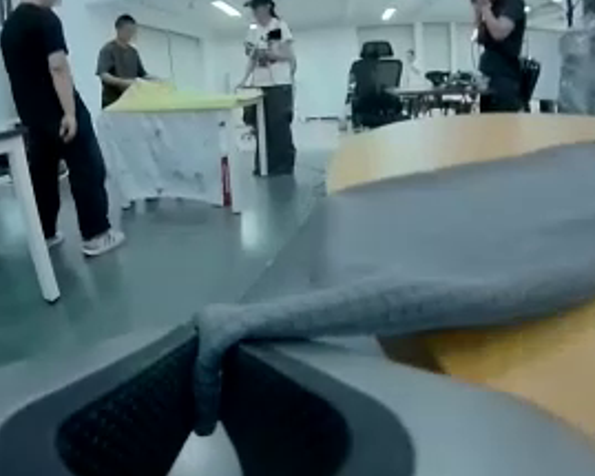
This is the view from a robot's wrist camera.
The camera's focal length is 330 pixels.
Is it the surface at (149, 180) or the surface at (36, 350) that's farther from the camera?
Answer:
surface at (149, 180)
Check whether the distance from the camera to the surface at (89, 189) is below 1 m. Reply YES or NO.
Answer:
NO.
is the surface at (485, 29) nearer to camera compared to the surface at (27, 297)
Reply YES or NO.
Answer:
NO.
Depth-wise, the surface at (54, 85) or the surface at (160, 195): which comes first?
Answer:
surface at (54, 85)
Say how far the surface at (89, 189) is from the surface at (149, 180). I need it in m.
Answer:
0.69
Distance, the surface at (160, 195) to the surface at (54, 85)? I need it in m.
Answer:
1.13
From the surface at (485, 29), how far is the surface at (36, 350)? I need it in m.
Answer:
2.83
